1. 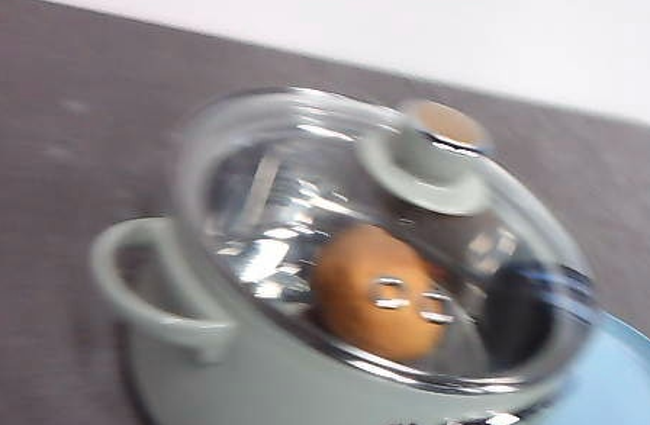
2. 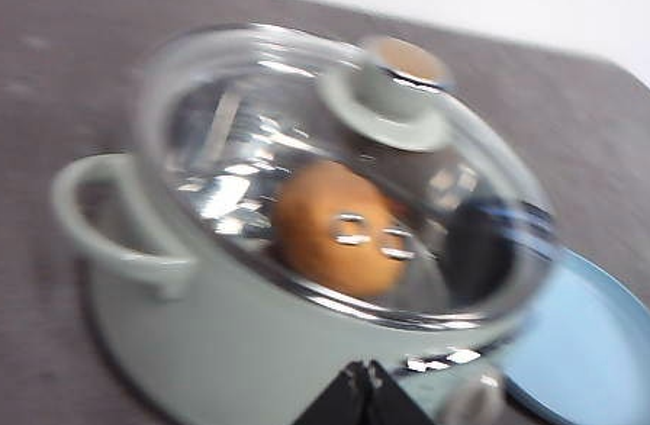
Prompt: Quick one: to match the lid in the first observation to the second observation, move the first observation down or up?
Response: up

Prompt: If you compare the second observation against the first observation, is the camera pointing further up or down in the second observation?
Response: down

